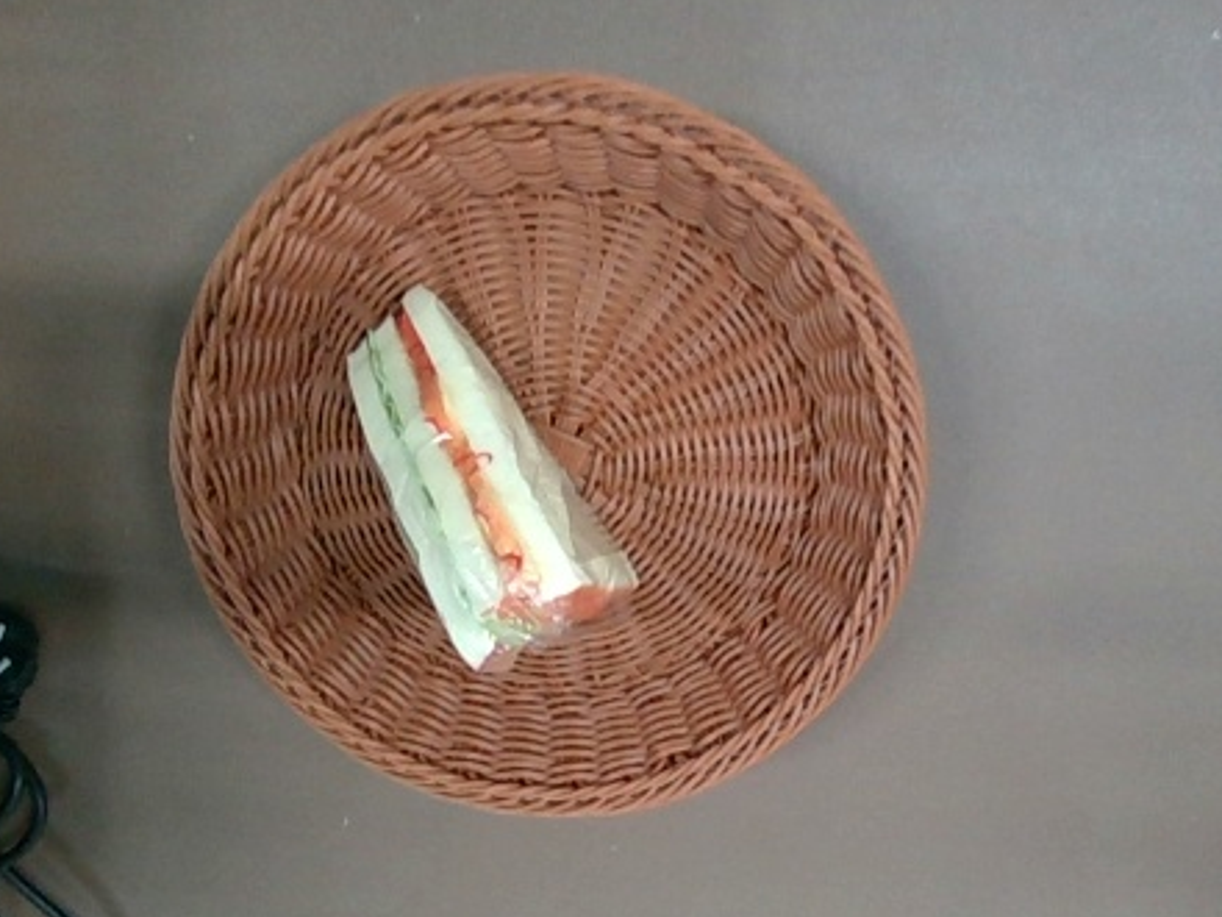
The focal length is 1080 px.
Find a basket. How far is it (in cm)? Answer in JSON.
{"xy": [806, 354], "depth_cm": 43.8}
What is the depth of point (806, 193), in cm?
39.0
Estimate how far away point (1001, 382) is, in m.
0.458
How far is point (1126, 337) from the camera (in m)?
0.450
